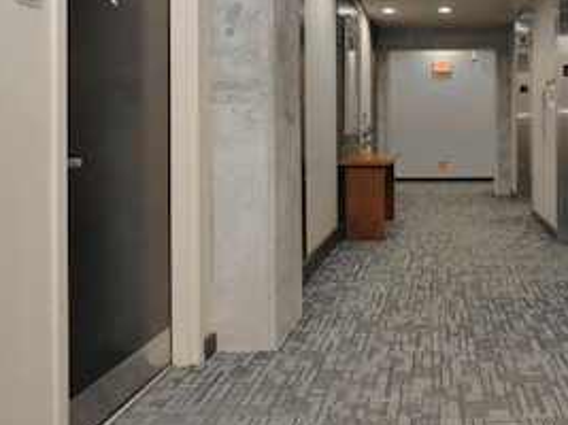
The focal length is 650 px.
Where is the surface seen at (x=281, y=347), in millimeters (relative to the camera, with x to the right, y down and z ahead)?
(25, 667, 3495)

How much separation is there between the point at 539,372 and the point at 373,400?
788 mm

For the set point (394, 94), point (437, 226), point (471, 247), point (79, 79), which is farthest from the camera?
point (394, 94)

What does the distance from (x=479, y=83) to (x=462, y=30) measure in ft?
6.92

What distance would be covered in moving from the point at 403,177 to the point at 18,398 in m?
11.3

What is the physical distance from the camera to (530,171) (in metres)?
8.36

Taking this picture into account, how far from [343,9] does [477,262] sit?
3.38m

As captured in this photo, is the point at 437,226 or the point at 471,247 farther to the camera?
the point at 437,226

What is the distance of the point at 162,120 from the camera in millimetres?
3160

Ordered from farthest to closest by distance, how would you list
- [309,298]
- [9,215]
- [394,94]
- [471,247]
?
1. [394,94]
2. [471,247]
3. [309,298]
4. [9,215]

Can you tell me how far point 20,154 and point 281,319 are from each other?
1.85m

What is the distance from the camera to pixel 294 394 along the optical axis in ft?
9.59

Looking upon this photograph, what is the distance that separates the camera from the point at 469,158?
12.5 m

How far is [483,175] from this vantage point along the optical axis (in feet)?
41.1

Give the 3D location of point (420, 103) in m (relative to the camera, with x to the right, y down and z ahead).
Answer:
(2.74, -2.20, 12.66)

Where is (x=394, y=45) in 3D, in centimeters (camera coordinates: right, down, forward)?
(189, -286, 1076)

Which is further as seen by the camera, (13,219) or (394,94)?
(394,94)

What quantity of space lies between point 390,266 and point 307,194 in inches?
36.8

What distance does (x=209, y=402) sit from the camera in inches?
115

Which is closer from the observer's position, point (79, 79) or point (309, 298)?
point (79, 79)

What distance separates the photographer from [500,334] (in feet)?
11.3

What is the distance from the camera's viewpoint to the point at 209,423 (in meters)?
2.73

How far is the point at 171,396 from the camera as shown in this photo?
9.91 feet
